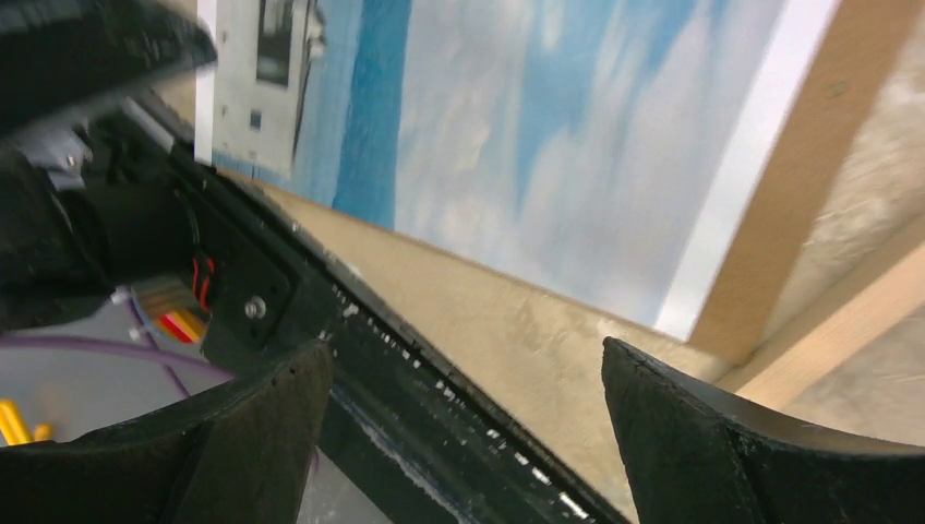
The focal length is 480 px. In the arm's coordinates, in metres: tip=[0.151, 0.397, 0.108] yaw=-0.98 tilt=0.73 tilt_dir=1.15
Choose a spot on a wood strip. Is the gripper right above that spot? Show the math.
Wood strip: pixel (872, 24)
Going straight down, the gripper lands at: (544, 288)
Offset right in the image: about 0.110 m
Offset up in the image: about 0.103 m
Image right, in the arm's axes = (cos(yaw), sin(yaw)) = (cos(-0.98), sin(-0.98)) = (0.557, -0.830)
Image up, in the arm's axes = (-sin(yaw), cos(yaw)) = (0.830, 0.557)
Move = offset right * image right + offset up * image up = 0.110 * (0.557, -0.830) + 0.103 * (0.830, 0.557) = (0.147, -0.034) m
Target = tip + move = (0.151, 0.397) + (0.147, -0.034) = (0.298, 0.363) m
Length of the move = sqrt(0.147^2 + (-0.034)^2) = 0.151 m
Lined up (within 0.02 m)? 0.151 >= 0.02, so no
